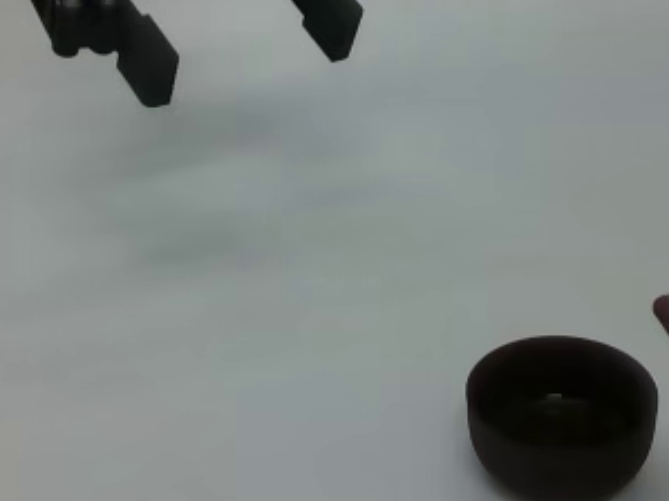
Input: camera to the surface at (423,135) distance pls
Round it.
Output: 57 centimetres
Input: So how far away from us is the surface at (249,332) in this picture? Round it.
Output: 45 centimetres
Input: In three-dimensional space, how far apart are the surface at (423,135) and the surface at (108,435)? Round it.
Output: 22 centimetres
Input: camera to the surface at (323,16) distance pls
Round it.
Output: 46 centimetres
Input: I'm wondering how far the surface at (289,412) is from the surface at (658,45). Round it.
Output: 32 centimetres
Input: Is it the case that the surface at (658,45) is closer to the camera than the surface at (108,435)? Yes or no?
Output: no
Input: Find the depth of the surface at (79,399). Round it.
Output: 42 centimetres
